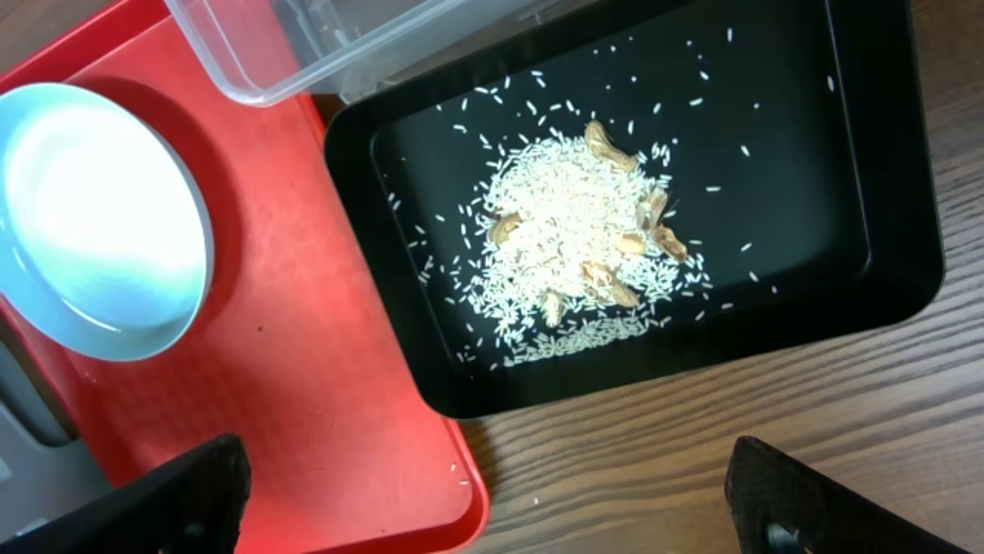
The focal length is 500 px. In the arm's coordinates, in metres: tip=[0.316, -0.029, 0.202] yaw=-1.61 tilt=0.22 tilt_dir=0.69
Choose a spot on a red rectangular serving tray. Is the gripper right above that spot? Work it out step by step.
Red rectangular serving tray: pixel (285, 374)
Where the gripper would land: (541, 245)
Offset right in the picture ≈ -0.178 m
Offset up in the picture ≈ -0.100 m
Picture right, in the arm's axes = (cos(yaw), sin(yaw)) = (cos(-1.61), sin(-1.61)) = (-0.039, -0.999)
Picture up, in the arm's axes = (-sin(yaw), cos(yaw)) = (0.999, -0.039)
Move = offset right × picture right + offset up × picture up = -0.178 × (-0.039, -0.999) + (-0.100) × (0.999, -0.039) = (-0.093, 0.182) m
New position = tip + move = (0.316, -0.029) + (-0.093, 0.182) = (0.223, 0.153) m
Distance to move = √((-0.093)² + 0.182²) = 0.204 m
Lined up (within 0.02 m)? 0.204 ≥ 0.02, so no
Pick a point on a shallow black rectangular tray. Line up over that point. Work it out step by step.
Shallow black rectangular tray: pixel (827, 200)
Where the gripper would land: (541, 245)
Offset right in the picture ≈ 0.149 m
Offset up in the picture ≈ 0.030 m
Picture right, in the arm's axes = (cos(yaw), sin(yaw)) = (cos(-1.61), sin(-1.61)) = (-0.039, -0.999)
Picture up, in the arm's axes = (-sin(yaw), cos(yaw)) = (0.999, -0.039)
Move = offset right × picture right + offset up × picture up = 0.149 × (-0.039, -0.999) + 0.030 × (0.999, -0.039) = (0.024, -0.150) m
New position = tip + move = (0.316, -0.029) + (0.024, -0.150) = (0.340, -0.179) m
Distance to move = √(0.024² + (-0.150)²) = 0.152 m
Lined up before moving (within 0.02 m)? 0.152 ≥ 0.02, so no
